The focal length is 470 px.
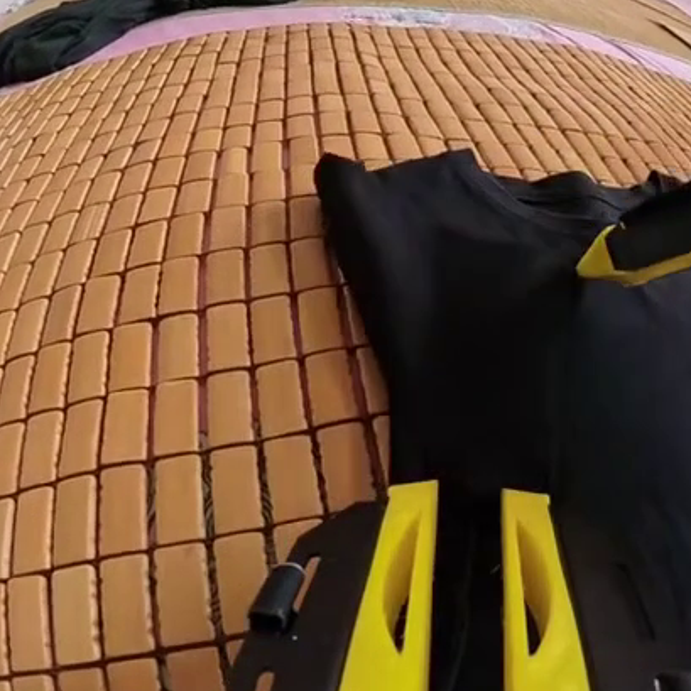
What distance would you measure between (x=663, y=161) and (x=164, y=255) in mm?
628

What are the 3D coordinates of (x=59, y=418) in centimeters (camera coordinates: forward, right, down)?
(31.8, -20.6, 3.8)

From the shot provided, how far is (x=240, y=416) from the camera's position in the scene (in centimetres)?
30.9

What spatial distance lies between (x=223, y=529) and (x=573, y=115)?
2.226 ft

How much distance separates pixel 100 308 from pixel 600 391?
0.395 m

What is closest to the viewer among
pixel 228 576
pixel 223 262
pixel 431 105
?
pixel 228 576

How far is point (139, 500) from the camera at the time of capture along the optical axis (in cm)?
27.7

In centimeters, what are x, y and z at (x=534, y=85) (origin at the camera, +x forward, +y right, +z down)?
(66.5, 25.7, -42.0)

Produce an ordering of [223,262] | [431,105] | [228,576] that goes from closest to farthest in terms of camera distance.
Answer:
[228,576] → [223,262] → [431,105]

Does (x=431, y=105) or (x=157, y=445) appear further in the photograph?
(x=431, y=105)

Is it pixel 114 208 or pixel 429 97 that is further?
pixel 429 97

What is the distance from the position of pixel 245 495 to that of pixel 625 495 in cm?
24.7

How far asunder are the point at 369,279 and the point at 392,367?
79 millimetres

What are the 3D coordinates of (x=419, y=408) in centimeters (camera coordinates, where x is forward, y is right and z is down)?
(30.7, 4.8, 4.0)

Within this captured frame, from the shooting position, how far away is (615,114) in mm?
640

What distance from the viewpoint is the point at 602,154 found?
0.545 m

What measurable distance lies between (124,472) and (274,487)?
0.331ft

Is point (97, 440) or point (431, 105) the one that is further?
point (431, 105)

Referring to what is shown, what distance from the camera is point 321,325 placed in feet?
1.157

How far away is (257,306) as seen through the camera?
1.195ft

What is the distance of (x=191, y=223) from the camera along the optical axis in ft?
1.411

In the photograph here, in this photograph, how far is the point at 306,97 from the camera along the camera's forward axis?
1.914 feet

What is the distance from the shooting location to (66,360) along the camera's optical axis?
0.348m
